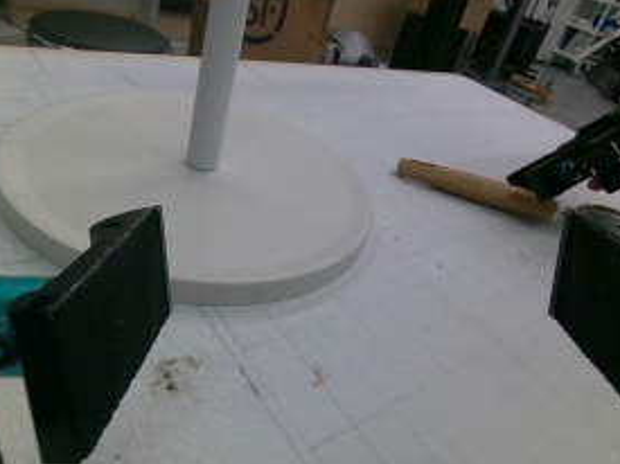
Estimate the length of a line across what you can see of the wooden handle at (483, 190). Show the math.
Actual size ≈ 12.9 cm
Edges: (398, 162), (554, 214)
Size in pixels = √((554 - 398)² + (214 - 162)²) = 164 px
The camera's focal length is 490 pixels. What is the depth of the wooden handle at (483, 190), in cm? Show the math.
Distance = focal length × actual size / size in pixels = 490 × 12.9 / 164 = 38.5 cm
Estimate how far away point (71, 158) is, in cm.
26.3
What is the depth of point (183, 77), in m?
0.449
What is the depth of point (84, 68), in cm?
40.4
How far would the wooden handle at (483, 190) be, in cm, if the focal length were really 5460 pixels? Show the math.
Distance = focal length × actual size / size in pixels = 5460 × 12.9 / 164 = 429.5 cm
